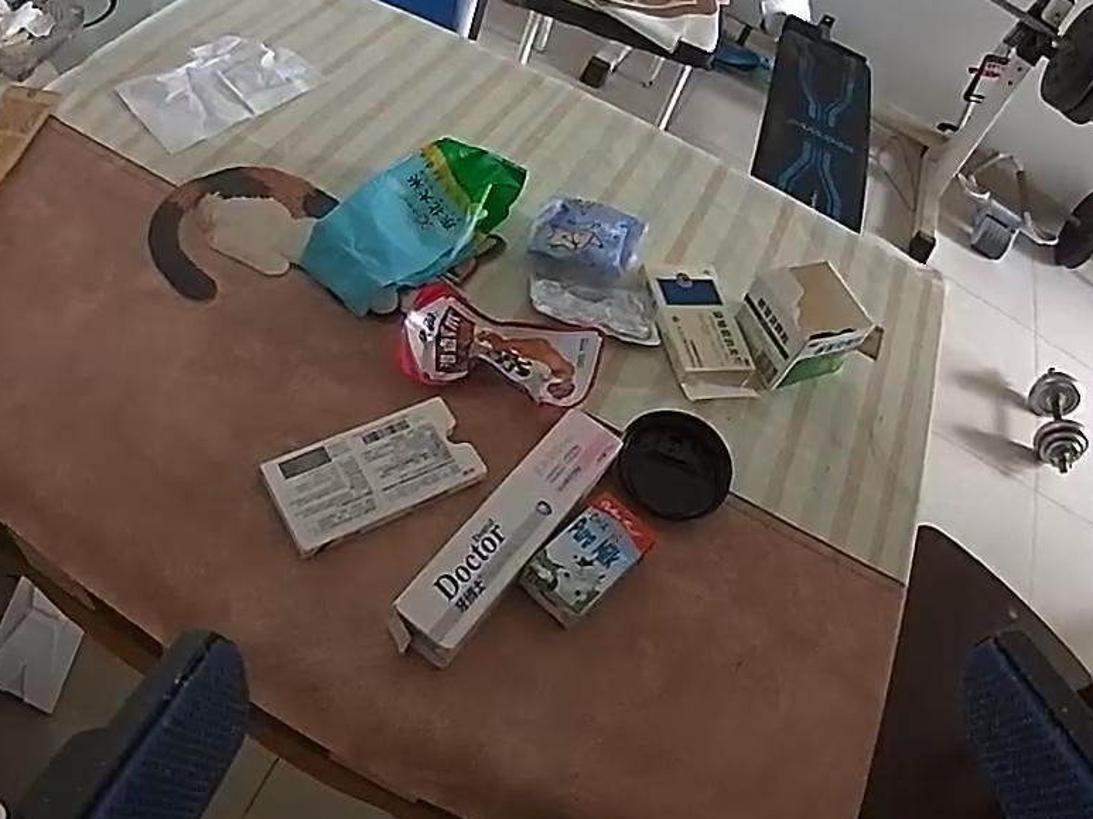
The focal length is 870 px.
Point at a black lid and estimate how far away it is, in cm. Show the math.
Location: (676, 467)
Edges: (621, 450), (729, 486)
Size in the image = √((729 − 621)² + (486 − 450)²) = 114 px
Real size ≈ 8.9 cm
Depth = focal length × real size ÷ size in the image = 870 × 8.9 ÷ 114 = 67.9 cm
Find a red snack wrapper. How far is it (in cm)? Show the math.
Location: (492, 351)
Edges: (400, 323), (592, 384)
Size in the image = √((592 − 400)² + (384 − 323)²) = 201 px
Real size ≈ 15.8 cm
Depth = focal length × real size ÷ size in the image = 870 × 15.8 ÷ 201 = 68.4 cm
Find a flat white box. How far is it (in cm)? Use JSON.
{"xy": [369, 478], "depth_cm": 57.9}
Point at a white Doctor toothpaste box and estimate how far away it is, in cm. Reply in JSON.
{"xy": [501, 555], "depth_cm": 54.7}
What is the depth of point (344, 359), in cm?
63.7
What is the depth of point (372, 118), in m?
0.807
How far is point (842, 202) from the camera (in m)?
2.024
